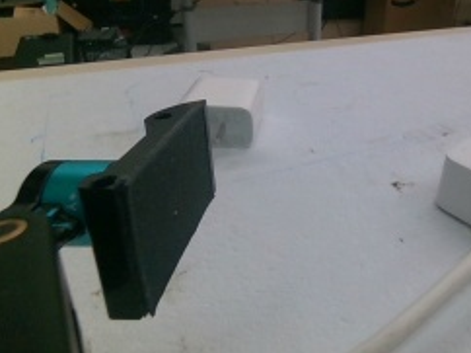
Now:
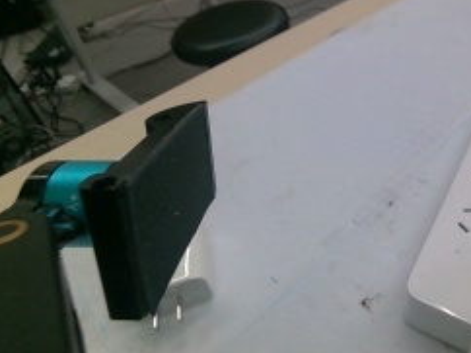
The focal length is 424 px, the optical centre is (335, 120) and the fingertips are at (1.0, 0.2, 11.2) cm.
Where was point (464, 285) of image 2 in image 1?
out of view
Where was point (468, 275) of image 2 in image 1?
out of view
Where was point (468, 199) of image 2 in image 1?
out of view
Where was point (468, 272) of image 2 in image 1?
out of view
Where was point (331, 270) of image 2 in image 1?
[371, 158]
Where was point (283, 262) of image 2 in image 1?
[325, 143]
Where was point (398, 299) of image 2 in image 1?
[430, 190]
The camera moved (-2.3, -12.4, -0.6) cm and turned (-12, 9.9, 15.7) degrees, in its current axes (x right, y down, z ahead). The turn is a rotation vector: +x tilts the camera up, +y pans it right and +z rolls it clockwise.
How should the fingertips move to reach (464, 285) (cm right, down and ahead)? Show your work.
In image 1: out of view, so can't triangulate
Estimated depth ≈ 21.5 cm
Right of the camera = (x − centre x) × depth / focal length = (464 − 335) × 21.5 / 424 = 6.5 cm
Down from the camera = (y − centre y) × depth / focal length = (285 − 120) × 21.5 / 424 = 8.4 cm
Offset = (right, down, depth) − fingertips = (6.5, 8.4, 21.5) − (1.0, 0.2, 11.2) = (5.5, 8.2, 10.3) cm
Between the fingers? no
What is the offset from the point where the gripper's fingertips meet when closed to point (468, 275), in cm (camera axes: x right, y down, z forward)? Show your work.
In image 1: out of view, so can't triangulate
Estimated depth ≈ 22.0 cm
Right of the camera = (x − centre x) × depth / focal length = (468 − 335) × 22.0 / 424 = 6.9 cm
Down from the camera = (y − centre y) × depth / focal length = (275 − 120) × 22.0 / 424 = 8.0 cm
Offset = (right, down, depth) − fingertips = (6.9, 8.0, 22.0) − (1.0, 0.2, 11.2) = (5.9, 7.8, 10.8) cm
Between the fingers? no
